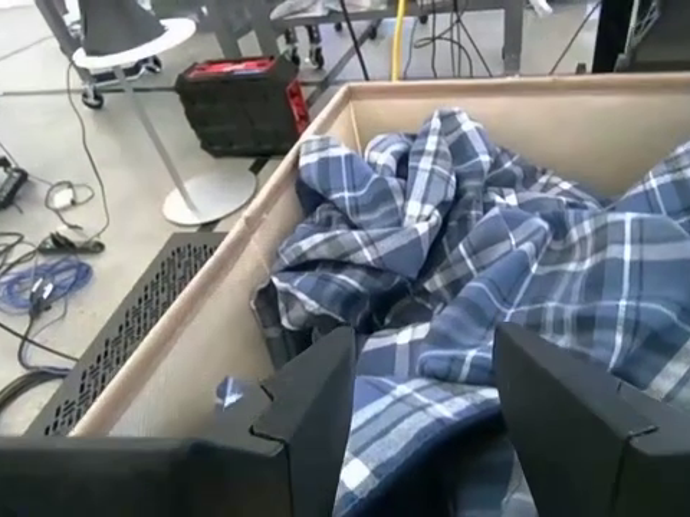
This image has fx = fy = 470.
How much farther away does the spot at column 262, row 105 sit than the spot at column 167, row 246?
a. 222 centimeters
b. 113 centimeters
c. 58 centimeters
d. 435 centimeters
-> b
How much farther away does the spot at column 25, row 158 sit than the spot at column 30, row 207?
a. 23 centimeters
b. 75 centimeters
c. 42 centimeters
d. 13 centimeters
-> c
How much farther away does the spot at column 637, row 151 sit than the spot at column 525, row 435?
a. 35 centimeters
b. 52 centimeters
c. 16 centimeters
d. 24 centimeters
-> c
camera to the spot at column 13, row 190 distance pls
a. 519 centimeters
b. 1084 centimeters
c. 248 centimeters
d. 119 centimeters
-> c
From the spot at column 167, row 246, how far is the spot at column 25, row 158?
a. 122 centimeters
b. 244 centimeters
c. 488 centimeters
d. 61 centimeters
-> b
distance from the spot at column 637, row 151 to the spot at column 13, row 190?
a. 155 centimeters
b. 83 centimeters
c. 289 centimeters
d. 44 centimeters
-> c
In three-dimensional space, how far apart are the spot at column 30, row 207 and the spot at column 262, row 105?
a. 69 centimeters
b. 126 centimeters
-> b
